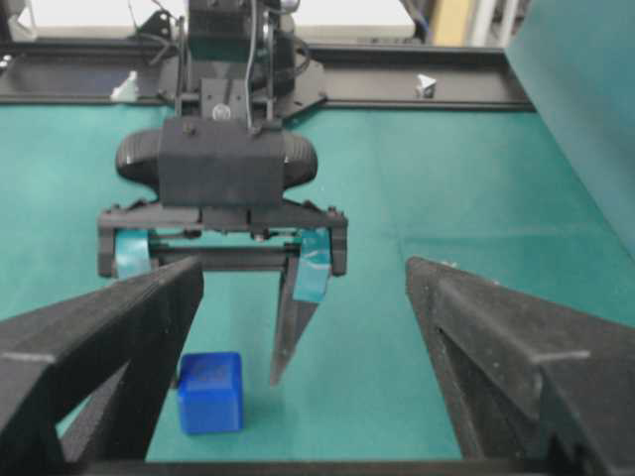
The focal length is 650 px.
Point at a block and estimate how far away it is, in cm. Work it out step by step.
Pixel: (210, 392)
Edges: (207, 352), (211, 432)
Apparent size = sqrt((211 - 207)^2 + (432 - 352)^2) = 80 px
Real size ≈ 4.8 cm
Depth = focal length * real size / apparent size = 650 * 4.8 / 80 = 39.0 cm
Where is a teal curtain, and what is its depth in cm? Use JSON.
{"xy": [585, 110], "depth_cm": 63.0}
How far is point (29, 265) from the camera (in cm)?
50.2
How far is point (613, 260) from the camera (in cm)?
53.6
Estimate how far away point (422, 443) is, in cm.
39.4
